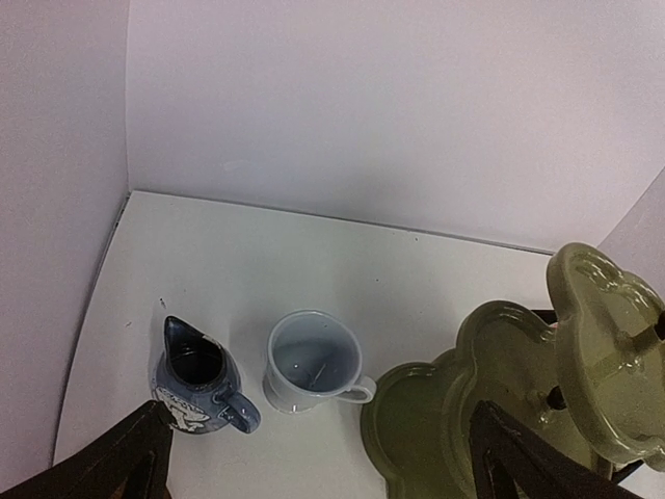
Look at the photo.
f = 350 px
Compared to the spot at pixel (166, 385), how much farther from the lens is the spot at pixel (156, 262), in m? From the viewpoint, the spot at pixel (156, 262) is farther than the spot at pixel (166, 385) by approximately 0.160 m.
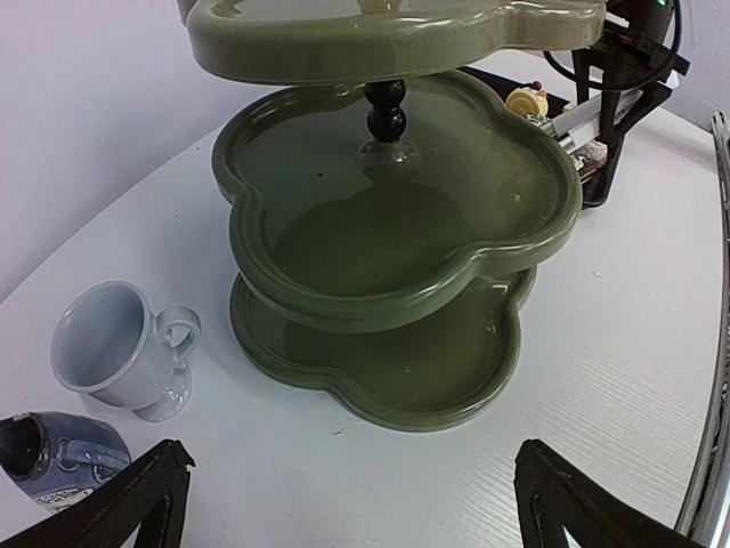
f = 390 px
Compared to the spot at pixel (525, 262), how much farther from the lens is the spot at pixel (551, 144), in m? From the viewpoint, the spot at pixel (551, 144) is farther than the spot at pixel (525, 262) by approximately 0.041 m.
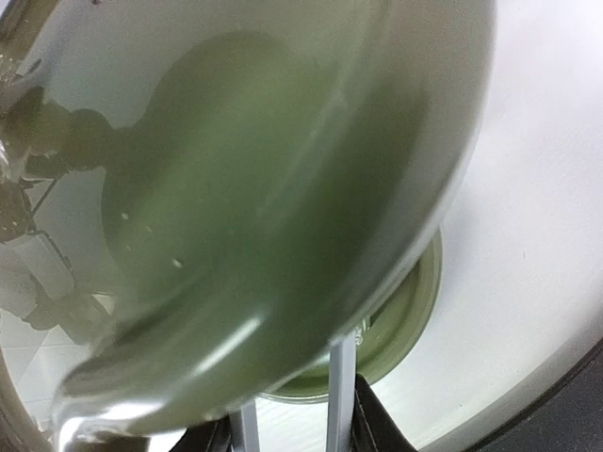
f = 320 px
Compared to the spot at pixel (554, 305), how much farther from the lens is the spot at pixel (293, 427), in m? From the viewpoint, the spot at pixel (293, 427) is farther than the spot at pixel (554, 305) by approximately 0.047 m.
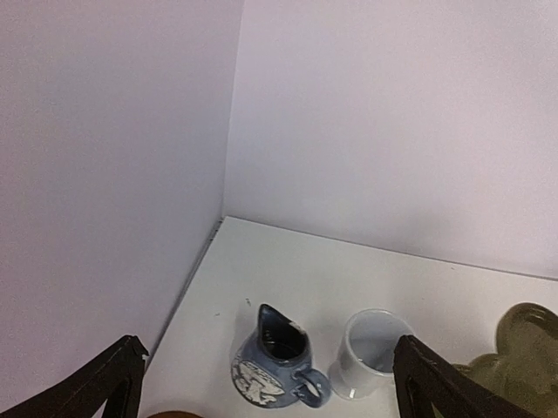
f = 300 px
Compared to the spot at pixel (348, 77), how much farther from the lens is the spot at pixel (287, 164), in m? From the viewpoint, the spot at pixel (287, 164) is farther than the spot at pixel (348, 77) by approximately 0.096 m.
